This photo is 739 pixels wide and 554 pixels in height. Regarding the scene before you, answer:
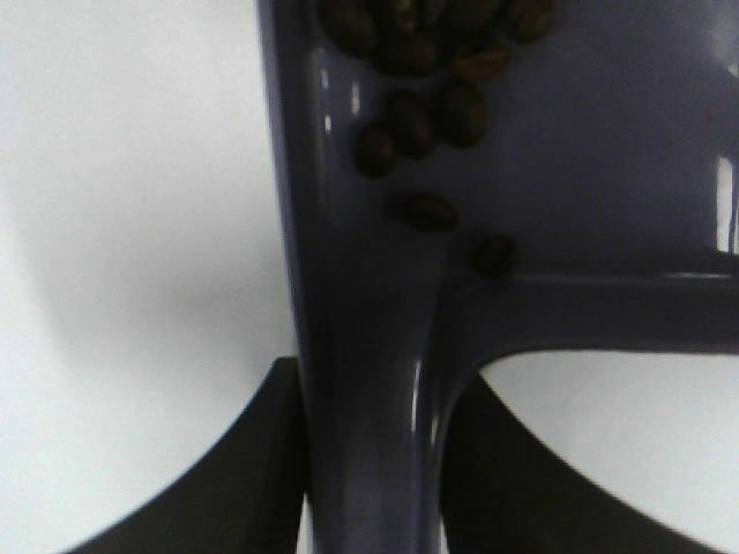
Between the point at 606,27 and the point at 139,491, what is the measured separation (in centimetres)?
16.4

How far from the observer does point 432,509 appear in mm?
141

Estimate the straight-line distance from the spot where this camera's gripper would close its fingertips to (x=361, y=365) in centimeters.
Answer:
1.3

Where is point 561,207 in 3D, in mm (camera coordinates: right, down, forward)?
(42, -10, 124)

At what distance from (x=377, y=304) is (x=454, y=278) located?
0.018m

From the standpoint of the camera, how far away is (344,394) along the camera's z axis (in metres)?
0.134

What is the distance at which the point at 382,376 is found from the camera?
5.25 inches

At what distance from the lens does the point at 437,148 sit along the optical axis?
11.8cm

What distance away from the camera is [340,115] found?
0.383 feet

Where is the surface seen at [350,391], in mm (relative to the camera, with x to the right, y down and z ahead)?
(-4, 33, 134)

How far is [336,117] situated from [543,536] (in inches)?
3.29

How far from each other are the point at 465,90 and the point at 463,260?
3.6cm

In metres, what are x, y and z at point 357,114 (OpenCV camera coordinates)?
(-0.002, -0.028, 0.117)

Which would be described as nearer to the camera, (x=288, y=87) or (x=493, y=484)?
(x=493, y=484)

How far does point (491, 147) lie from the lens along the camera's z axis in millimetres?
119

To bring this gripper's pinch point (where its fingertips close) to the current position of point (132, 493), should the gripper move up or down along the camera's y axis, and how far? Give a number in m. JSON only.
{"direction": "down", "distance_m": 0.036}

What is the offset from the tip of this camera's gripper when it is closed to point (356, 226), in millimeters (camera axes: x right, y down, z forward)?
(-2, -37, 2)

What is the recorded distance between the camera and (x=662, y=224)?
4.92 inches

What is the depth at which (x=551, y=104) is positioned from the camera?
0.117 metres

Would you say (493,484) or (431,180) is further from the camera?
(431,180)

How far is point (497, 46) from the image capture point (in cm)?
11.1

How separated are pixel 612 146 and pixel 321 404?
0.282 feet

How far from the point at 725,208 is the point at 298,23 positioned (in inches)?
3.83

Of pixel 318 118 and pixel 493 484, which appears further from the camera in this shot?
pixel 318 118

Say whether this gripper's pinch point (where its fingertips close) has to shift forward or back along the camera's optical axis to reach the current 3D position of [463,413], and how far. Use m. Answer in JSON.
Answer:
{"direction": "back", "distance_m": 0.027}
